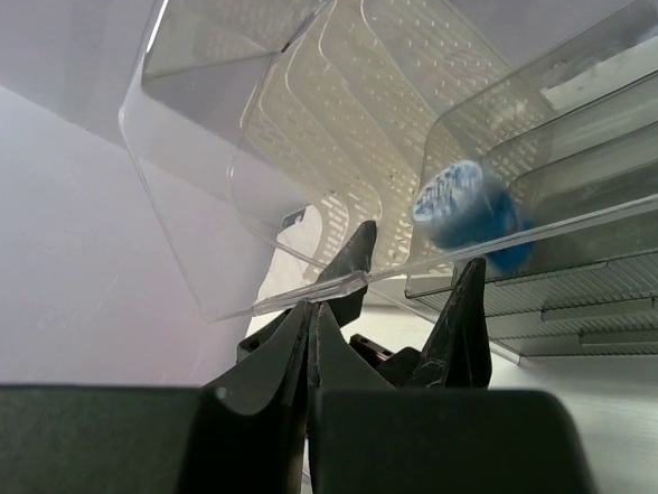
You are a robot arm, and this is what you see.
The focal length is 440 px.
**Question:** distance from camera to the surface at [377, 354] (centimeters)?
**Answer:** 29.7 centimeters

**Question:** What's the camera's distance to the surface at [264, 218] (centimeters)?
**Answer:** 116.5 centimeters

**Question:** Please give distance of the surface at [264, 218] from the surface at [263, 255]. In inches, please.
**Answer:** 3.8 inches

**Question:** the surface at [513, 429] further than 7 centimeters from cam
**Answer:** No

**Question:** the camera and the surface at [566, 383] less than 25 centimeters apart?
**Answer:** No

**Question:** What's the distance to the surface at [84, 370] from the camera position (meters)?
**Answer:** 0.904 meters

